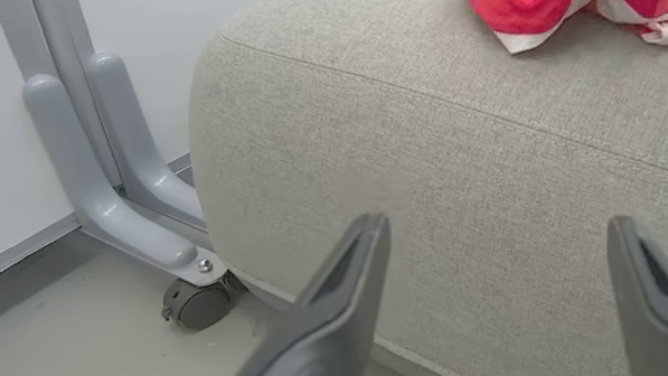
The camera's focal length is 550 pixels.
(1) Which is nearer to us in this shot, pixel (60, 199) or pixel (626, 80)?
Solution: Pixel (626, 80)
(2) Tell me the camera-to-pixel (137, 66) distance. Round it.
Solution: 71 cm
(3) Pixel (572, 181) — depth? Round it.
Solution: 29 cm
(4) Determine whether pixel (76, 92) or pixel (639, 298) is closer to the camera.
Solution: Pixel (639, 298)
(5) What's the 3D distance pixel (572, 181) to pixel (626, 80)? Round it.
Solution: 8 cm
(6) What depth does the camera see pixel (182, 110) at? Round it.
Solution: 78 cm
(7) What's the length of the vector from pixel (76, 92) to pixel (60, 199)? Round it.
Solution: 12 cm
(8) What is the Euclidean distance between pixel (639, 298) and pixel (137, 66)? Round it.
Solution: 71 cm
